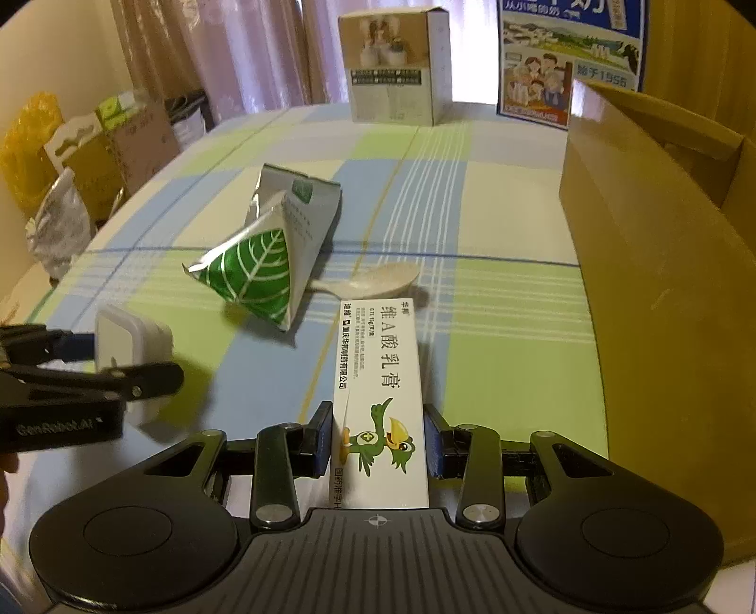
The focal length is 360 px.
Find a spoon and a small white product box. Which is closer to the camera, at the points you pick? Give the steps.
Spoon: at (390, 280), depth ~ 23.3 cm
Small white product box: at (379, 470), depth ~ 11.6 cm
Depths: 11.6 < 23.3
Answer: small white product box
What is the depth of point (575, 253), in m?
0.25
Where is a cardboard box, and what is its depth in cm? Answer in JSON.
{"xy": [397, 52], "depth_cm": 36.7}
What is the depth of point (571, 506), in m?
0.06
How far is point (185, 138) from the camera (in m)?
1.13
